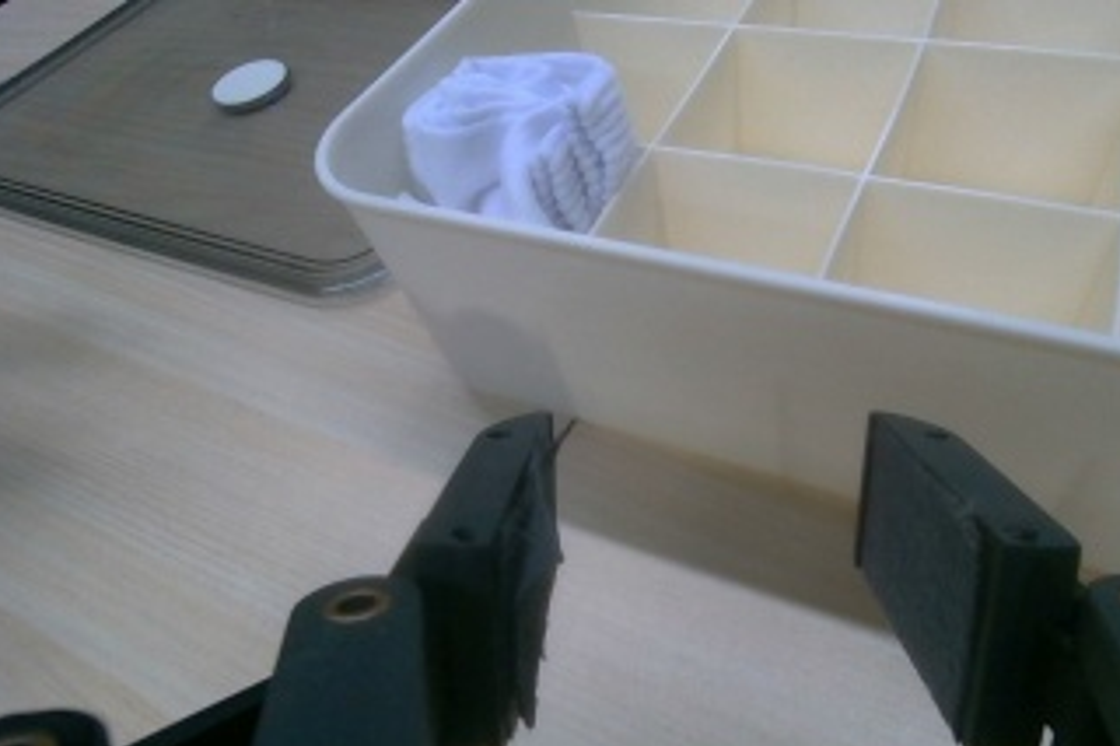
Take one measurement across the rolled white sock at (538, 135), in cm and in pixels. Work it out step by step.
True span ≈ 6.5 cm
Endpoints: (402, 113), (640, 152)
Apparent span = sqrt((640 - 402)^2 + (152 - 113)^2) = 241 px
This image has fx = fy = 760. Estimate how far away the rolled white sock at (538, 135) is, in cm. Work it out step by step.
Distance from the camera = focal length * true span / apparent span = 760 * 6.5 / 241 = 20.5 cm
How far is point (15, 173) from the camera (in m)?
0.345
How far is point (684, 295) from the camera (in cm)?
14.9
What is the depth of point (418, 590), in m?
0.069
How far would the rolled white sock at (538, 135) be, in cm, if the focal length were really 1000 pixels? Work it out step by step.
Distance from the camera = focal length * true span / apparent span = 1000 * 6.5 / 241 = 27.0 cm
